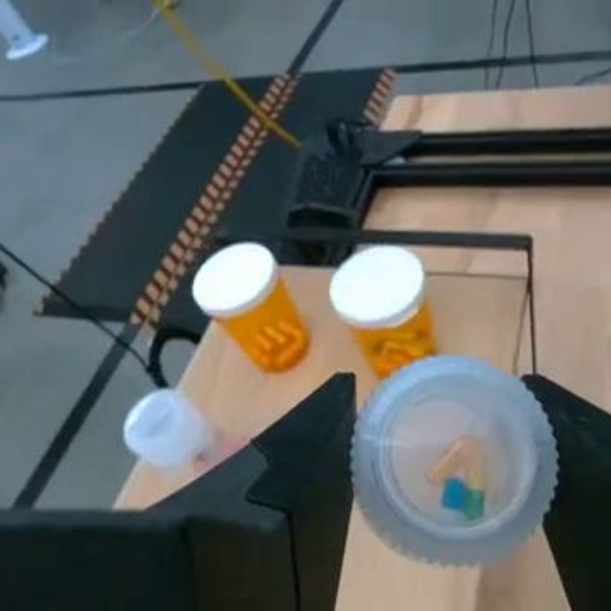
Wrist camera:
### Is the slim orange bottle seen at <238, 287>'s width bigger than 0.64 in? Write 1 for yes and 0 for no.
1

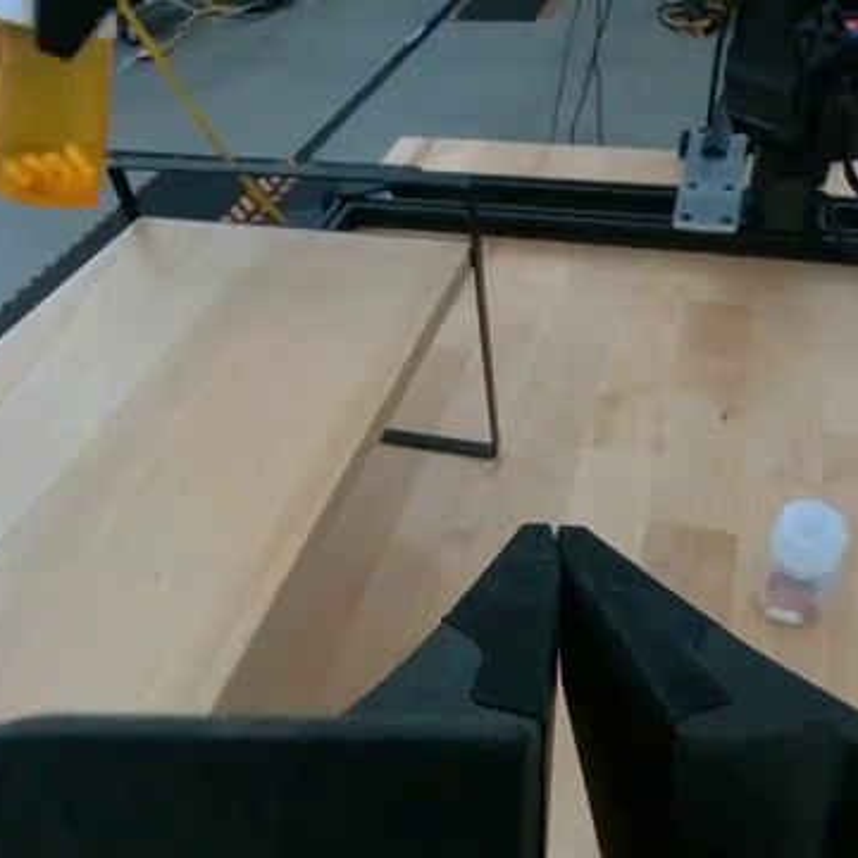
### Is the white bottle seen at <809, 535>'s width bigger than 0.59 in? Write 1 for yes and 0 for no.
1

